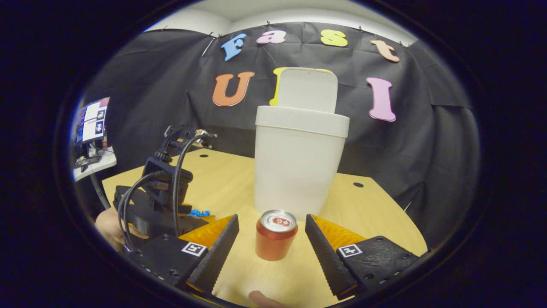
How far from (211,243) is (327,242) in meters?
0.09

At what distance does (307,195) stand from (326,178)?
0.217 ft

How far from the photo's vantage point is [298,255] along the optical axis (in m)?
0.21

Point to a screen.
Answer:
(92,124)

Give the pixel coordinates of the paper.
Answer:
[198, 212]

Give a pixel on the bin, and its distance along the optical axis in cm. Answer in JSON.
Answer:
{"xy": [299, 160], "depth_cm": 27.6}

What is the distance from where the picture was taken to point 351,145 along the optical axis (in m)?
0.65

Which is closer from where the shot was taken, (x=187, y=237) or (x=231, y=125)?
(x=187, y=237)

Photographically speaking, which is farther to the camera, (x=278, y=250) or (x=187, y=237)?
(x=278, y=250)

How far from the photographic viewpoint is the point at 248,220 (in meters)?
0.31

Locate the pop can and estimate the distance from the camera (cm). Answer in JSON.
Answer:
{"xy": [276, 234], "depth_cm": 16.0}

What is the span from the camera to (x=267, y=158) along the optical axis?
29.5 centimetres

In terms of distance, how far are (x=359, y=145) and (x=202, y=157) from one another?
91.1 cm

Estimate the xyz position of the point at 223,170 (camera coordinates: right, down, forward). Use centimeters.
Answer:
(-24.5, 6.3, 61.3)

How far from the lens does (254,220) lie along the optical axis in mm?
313

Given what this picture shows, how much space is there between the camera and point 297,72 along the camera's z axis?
0.37 meters

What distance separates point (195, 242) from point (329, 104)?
0.48m

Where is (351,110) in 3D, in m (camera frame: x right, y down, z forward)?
(0.413, -0.293, 0.603)

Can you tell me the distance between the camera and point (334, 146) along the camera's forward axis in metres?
0.25

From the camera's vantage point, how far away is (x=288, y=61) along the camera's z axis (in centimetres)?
65.0

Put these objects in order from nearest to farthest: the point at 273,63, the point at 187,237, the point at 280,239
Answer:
the point at 187,237 < the point at 280,239 < the point at 273,63
